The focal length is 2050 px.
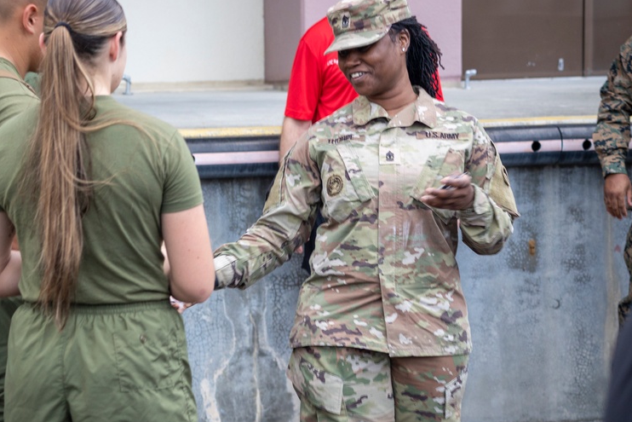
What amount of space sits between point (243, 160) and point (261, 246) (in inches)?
122

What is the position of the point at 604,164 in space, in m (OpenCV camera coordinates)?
(1.24, -0.20, 8.82)

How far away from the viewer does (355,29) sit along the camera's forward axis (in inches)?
235

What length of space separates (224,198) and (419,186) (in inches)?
134

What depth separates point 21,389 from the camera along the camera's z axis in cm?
473

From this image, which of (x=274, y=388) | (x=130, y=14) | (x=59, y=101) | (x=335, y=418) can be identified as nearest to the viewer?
(x=59, y=101)

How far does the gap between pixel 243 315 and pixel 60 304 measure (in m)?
4.78

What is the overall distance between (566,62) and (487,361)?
36.5ft

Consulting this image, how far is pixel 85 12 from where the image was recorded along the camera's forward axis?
4.57m

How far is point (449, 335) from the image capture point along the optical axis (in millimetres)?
6009

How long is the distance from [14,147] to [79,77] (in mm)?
251

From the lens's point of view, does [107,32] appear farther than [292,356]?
No

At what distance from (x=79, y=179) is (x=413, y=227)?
1.68 metres

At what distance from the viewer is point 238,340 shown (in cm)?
943

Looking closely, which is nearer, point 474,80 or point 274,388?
point 274,388

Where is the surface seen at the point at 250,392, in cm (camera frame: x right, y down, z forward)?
(-30, 84, 950)

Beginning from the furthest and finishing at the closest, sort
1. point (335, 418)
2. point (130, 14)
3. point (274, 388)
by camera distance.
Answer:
point (130, 14), point (274, 388), point (335, 418)

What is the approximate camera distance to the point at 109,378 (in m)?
4.64

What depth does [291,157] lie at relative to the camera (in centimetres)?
625

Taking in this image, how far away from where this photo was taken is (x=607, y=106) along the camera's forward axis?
8.86 m

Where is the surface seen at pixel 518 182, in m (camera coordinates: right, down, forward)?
(0.96, -0.13, 9.76)

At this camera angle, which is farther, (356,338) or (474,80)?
(474,80)

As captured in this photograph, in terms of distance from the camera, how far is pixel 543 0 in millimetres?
20245
